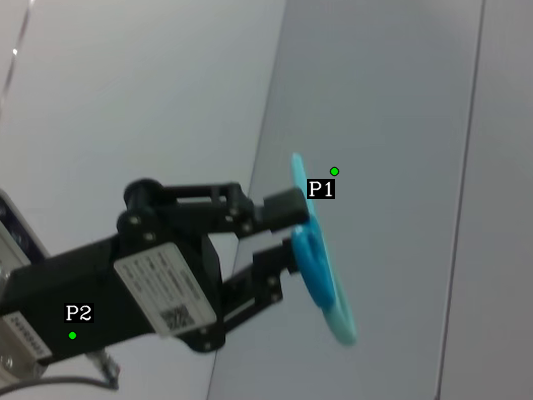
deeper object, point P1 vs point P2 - Point P1
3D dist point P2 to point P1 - 504 mm
